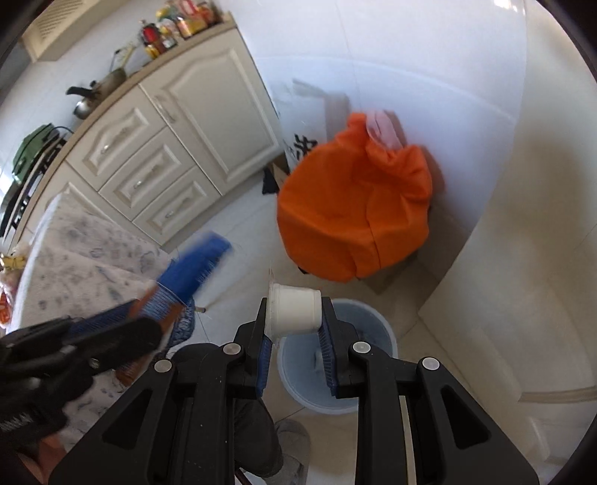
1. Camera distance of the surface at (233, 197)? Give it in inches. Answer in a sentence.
The surface at (233, 197) sits about 43.3 in away.
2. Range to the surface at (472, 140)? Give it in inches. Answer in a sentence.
That's 10.1 in.
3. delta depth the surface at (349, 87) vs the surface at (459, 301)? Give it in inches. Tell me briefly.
2.9 in more distance.
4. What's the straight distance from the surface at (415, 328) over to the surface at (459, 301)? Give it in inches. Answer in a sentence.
It comes to 11.5 in.
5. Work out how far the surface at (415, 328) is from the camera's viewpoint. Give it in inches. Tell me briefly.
Roughly 23.6 in from the viewpoint.
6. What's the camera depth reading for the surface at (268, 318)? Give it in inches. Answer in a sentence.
It's about 3.9 in away.
